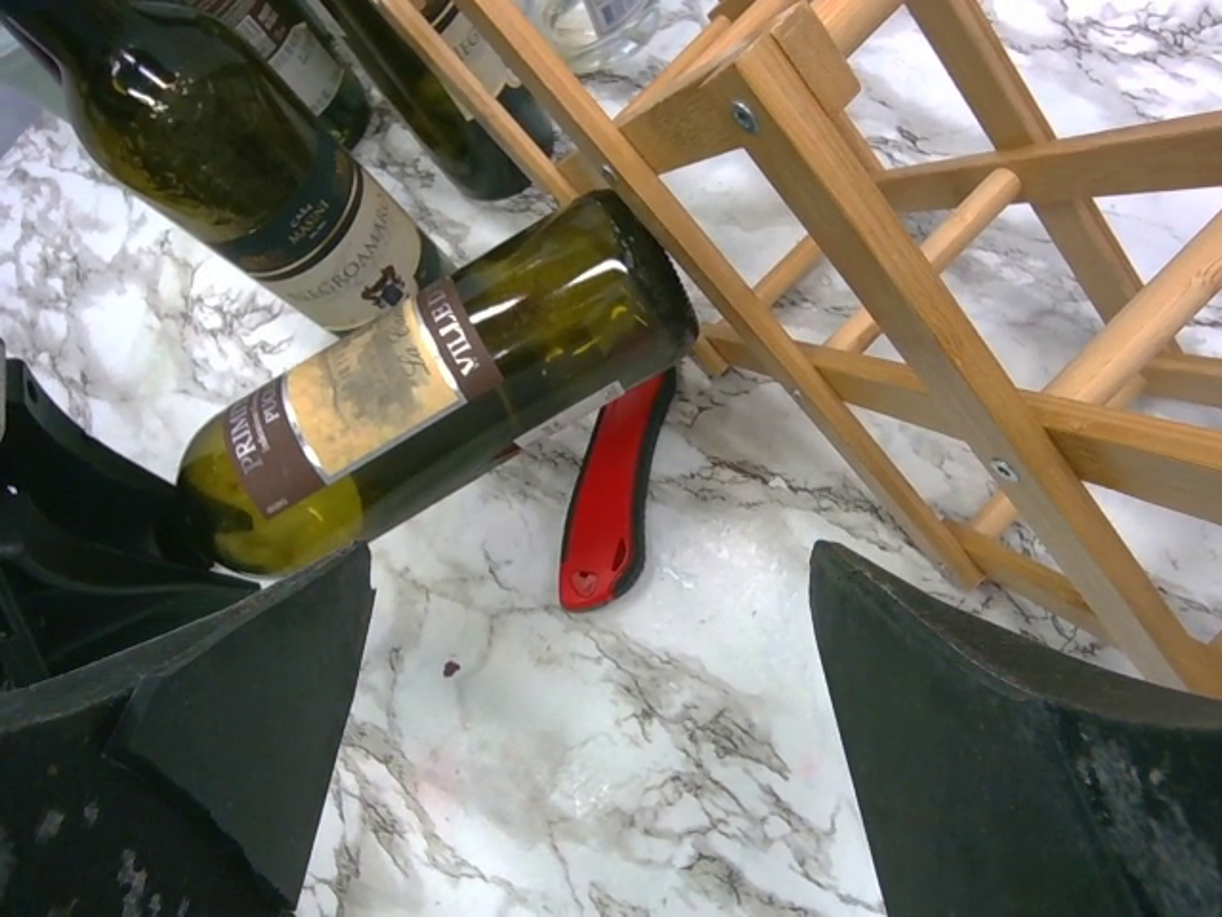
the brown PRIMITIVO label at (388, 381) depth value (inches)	10
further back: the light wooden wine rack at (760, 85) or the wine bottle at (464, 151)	wine bottle
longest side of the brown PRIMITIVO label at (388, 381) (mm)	99
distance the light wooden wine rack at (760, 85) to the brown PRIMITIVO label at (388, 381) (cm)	17
